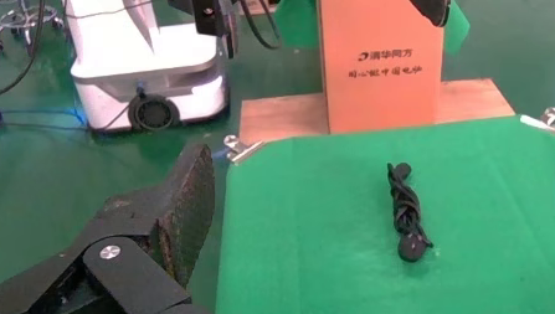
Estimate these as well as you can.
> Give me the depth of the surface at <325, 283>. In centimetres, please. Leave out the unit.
69.4
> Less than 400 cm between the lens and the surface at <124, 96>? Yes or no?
yes
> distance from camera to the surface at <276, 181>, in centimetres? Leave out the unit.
87.0
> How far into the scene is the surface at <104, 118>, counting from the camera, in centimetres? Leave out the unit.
205.9
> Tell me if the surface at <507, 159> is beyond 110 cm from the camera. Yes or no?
no
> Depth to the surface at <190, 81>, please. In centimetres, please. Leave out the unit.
198.2
